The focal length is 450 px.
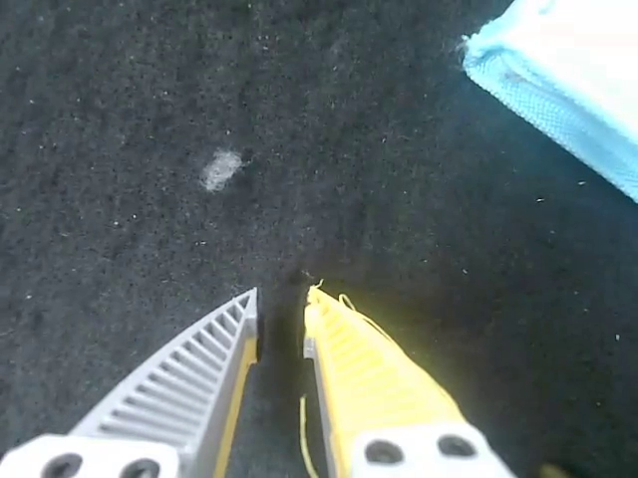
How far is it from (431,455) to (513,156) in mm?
95

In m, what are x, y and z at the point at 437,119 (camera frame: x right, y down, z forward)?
(0.039, -0.035, 0.137)

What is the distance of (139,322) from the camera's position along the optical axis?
0.138 metres

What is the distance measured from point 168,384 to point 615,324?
12.1 cm

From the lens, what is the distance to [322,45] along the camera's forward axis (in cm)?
14.2

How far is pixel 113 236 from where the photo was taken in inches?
5.56

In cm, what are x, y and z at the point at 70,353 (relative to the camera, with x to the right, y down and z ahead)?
(-7.1, 3.6, 13.7)

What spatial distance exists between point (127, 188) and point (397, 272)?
0.087m

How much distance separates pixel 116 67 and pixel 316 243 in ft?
0.282

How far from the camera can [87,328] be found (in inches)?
5.48

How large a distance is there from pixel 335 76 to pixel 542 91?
6.1 cm

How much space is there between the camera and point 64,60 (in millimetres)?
148

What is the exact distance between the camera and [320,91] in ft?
0.461

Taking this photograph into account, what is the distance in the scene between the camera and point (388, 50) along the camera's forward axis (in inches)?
5.52

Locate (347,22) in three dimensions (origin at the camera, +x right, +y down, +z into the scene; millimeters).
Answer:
(12, -66, 142)

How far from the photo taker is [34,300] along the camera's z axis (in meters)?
0.141

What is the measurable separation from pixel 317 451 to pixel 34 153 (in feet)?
0.417

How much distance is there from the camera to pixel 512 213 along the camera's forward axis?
0.437 ft
